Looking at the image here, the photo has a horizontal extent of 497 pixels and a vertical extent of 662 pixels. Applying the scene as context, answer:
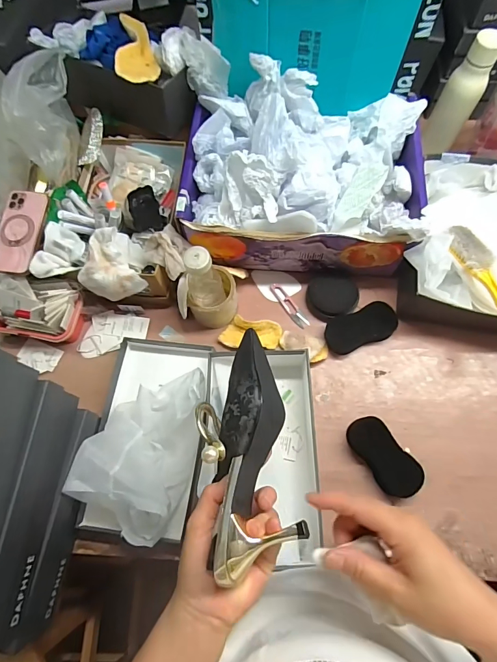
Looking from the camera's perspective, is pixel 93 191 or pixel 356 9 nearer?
pixel 356 9

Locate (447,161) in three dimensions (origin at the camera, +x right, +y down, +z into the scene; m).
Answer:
(0.369, -0.315, 0.695)

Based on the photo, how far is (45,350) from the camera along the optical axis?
0.695 m

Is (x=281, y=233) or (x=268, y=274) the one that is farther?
(x=268, y=274)

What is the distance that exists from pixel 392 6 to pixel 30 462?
2.593 ft

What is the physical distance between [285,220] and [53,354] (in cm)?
48.6

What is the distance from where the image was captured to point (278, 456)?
0.564 meters

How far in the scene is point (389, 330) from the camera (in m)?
0.660

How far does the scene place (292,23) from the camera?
1.875ft

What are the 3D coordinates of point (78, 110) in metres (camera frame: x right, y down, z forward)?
(-0.345, -0.447, 0.759)

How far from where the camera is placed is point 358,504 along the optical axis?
29.5cm

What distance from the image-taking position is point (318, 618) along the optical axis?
0.353 metres

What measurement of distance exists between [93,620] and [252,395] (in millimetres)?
823

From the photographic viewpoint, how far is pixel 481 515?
0.567 m

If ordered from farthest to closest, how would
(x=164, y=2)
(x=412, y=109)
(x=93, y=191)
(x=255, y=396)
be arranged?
1. (x=164, y=2)
2. (x=93, y=191)
3. (x=412, y=109)
4. (x=255, y=396)

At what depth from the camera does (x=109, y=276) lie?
0.614 metres

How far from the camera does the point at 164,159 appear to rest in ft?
2.465

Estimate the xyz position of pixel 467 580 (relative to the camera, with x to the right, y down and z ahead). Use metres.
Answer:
(0.156, 0.177, 0.266)

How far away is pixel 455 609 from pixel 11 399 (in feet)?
1.508

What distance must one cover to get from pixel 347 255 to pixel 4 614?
67.5 centimetres

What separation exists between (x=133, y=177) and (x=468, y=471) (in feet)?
2.618

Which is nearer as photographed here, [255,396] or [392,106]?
[255,396]

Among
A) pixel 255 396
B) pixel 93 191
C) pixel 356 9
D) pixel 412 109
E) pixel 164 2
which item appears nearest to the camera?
pixel 255 396
